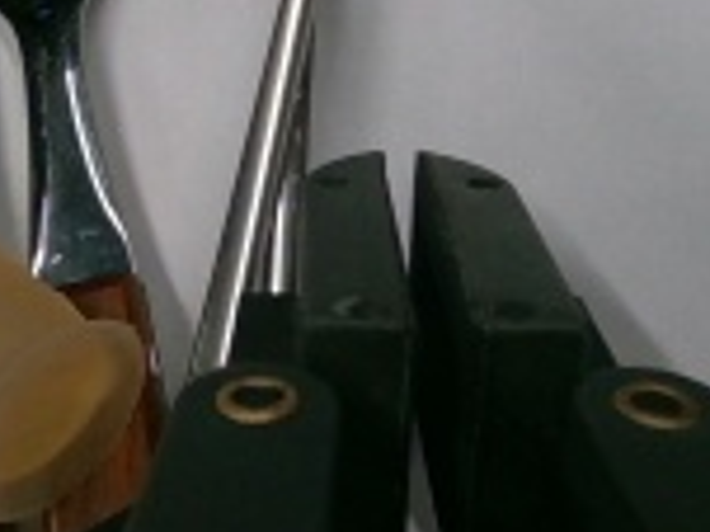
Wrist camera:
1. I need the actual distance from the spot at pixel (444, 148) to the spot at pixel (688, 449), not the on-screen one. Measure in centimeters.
6.5 cm
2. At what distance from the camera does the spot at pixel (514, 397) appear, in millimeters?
71 mm
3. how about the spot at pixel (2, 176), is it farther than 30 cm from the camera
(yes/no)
no
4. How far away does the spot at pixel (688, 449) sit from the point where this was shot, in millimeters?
64 mm
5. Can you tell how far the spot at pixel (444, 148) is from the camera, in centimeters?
12.3 cm
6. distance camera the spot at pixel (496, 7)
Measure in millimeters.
130 mm
